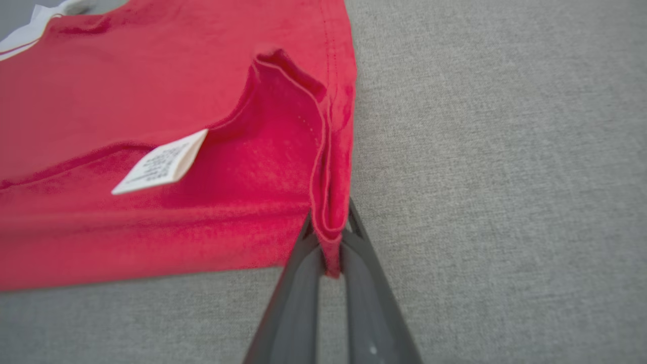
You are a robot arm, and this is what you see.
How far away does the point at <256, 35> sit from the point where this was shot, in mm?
roughly 165mm
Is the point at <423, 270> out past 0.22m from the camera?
no
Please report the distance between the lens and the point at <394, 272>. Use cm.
roughly 10.8cm
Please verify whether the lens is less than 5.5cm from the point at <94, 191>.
no
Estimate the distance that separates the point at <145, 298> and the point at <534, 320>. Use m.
roughly 0.174m
